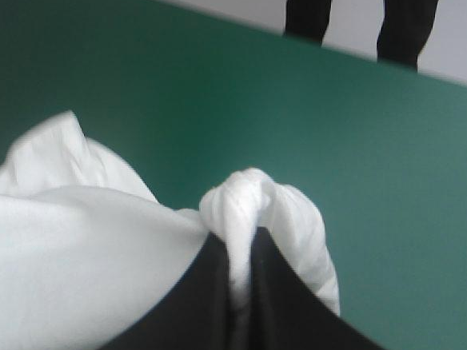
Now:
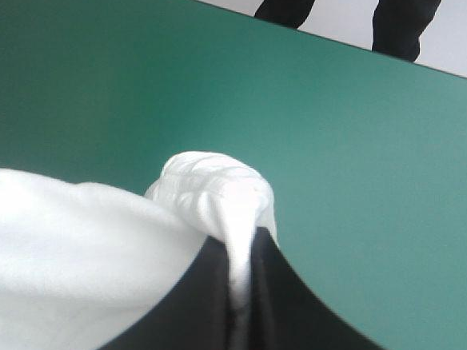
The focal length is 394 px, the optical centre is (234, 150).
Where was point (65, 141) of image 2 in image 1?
[177, 121]
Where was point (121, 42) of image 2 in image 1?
[205, 65]
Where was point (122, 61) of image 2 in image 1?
[206, 76]
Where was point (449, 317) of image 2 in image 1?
[411, 213]
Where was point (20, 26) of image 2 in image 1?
[142, 57]
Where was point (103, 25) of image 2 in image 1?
[193, 56]
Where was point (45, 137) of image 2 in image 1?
[165, 119]
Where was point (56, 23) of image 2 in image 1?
[164, 55]
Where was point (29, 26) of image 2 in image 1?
[147, 57]
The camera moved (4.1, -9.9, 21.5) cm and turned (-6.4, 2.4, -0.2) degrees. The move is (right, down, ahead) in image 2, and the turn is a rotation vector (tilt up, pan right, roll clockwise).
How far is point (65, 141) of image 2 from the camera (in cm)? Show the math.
In image 1: (177, 121)
Lens distortion: small
Without the rotation = (177, 121) rotated by (6.4, -2.4, 0.2) degrees = (159, 76)
Parallax in x = 159 − 65 = 94 px
Pixels from centre = 159 − 234 = -75 px
Depth = (focal length × move right − pixels from centre × move ahead) / parallax = (394 × 4.1 − (-75) × 21.5) / 94 = (1615.4 − (-1612.5)) / 94 = 3227.9 / 94 = 34.3 cm
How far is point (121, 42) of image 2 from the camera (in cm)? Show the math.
In image 1: (205, 65)
Lens distortion: small
Without the rotation = (205, 65) rotated by (6.4, -2.4, 0.2) degrees = (188, 17)
Parallax in x = 188 − 121 = 67 px
Pixels from centre = 188 − 234 = -46 px
Depth = (focal length × move right − pixels from centre × move ahead) / parallax = (394 × 4.1 − (-46) × 21.5) / 67 = (1615.4 − (-989)) / 67 = 2604.4 / 67 = 38.9 cm
